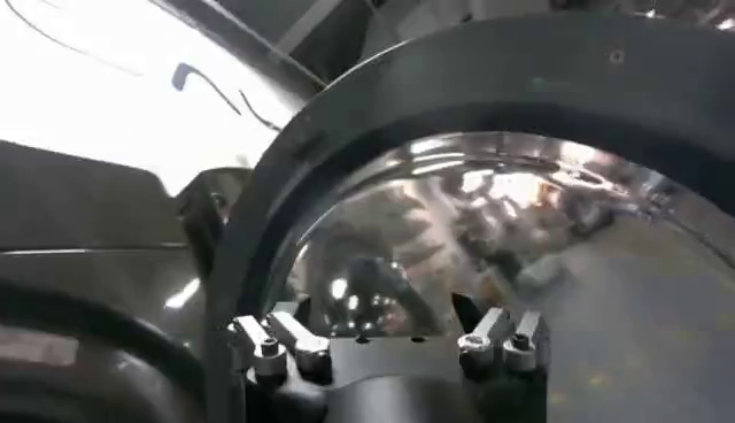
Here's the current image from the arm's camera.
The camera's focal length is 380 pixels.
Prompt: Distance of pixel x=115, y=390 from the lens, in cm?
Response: 33.2 cm.

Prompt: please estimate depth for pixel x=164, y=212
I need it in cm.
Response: 51.4 cm.

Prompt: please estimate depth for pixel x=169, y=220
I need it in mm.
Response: 514 mm.

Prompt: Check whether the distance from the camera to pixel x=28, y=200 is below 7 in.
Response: No.

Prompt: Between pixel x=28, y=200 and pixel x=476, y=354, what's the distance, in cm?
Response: 45.3 cm.

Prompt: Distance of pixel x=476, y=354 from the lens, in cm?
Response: 13.3 cm.

